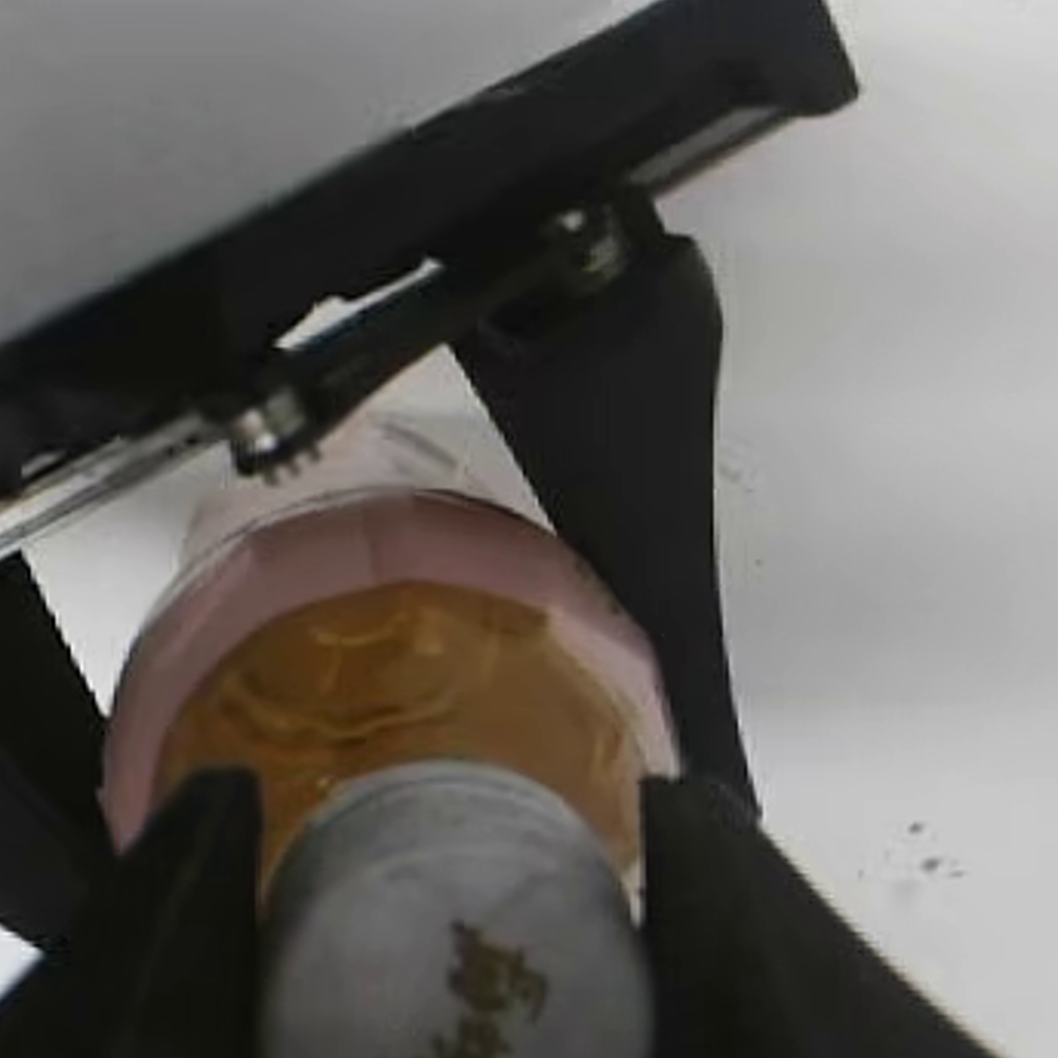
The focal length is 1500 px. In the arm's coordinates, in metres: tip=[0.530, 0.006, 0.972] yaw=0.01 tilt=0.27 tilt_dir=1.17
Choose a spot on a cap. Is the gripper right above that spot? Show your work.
Cap: at (456, 988)
Where the gripper would land: (457, 896)
Gap right in the picture ≈ -0.002 m
Gap up in the picture ≈ 0.000 m
Picture right, in the arm's axes = (cos(yaw), sin(yaw)) = (cos(0.01), sin(0.01)) = (1.000, 0.010)
Picture up, in the arm's axes = (-sin(yaw), cos(yaw)) = (-0.010, 1.000)
Move = gap right * picture right + gap up * picture up = -0.002 * (1.000, 0.010) + 0.000 * (-0.010, 1.000) = (-0.002, 0.000) m
New position = tip + move = (0.530, 0.006) + (-0.002, 0.000) = (0.528, 0.006) m
Distance to move = sqrt((-0.002)^2 + 0.000^2) = 0.002 m
Lined up (within 0.02 m)? 0.002 < 0.02, so yes
